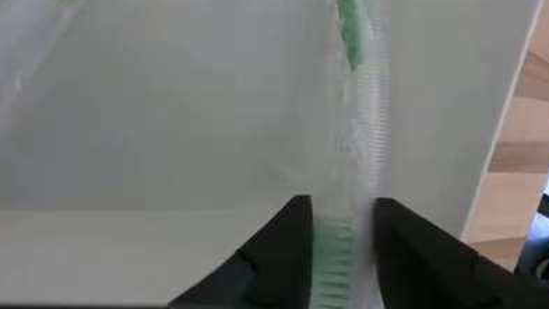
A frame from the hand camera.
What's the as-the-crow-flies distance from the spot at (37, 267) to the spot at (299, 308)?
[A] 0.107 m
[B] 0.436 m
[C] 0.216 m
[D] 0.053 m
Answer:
A
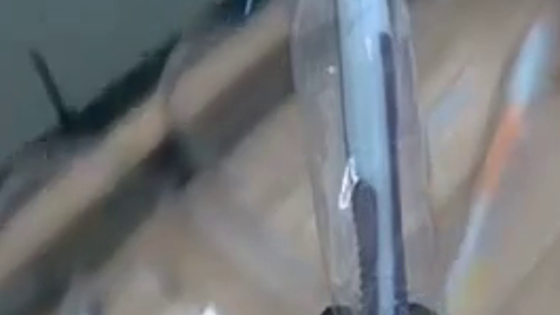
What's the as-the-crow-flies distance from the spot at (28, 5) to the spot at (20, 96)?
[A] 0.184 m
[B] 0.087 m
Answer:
A
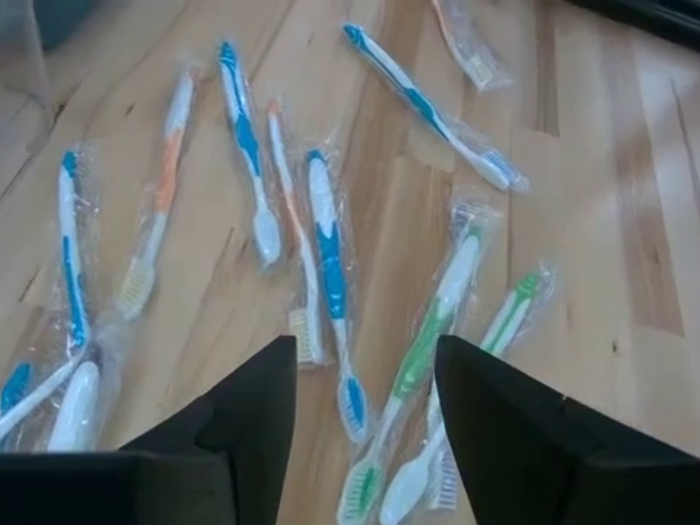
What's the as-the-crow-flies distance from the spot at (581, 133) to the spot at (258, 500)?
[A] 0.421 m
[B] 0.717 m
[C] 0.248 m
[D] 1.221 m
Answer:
A
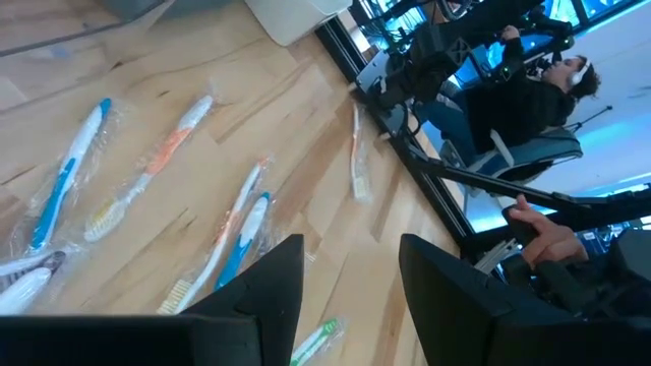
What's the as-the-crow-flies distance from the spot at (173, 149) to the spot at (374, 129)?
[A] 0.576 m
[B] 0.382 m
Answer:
B
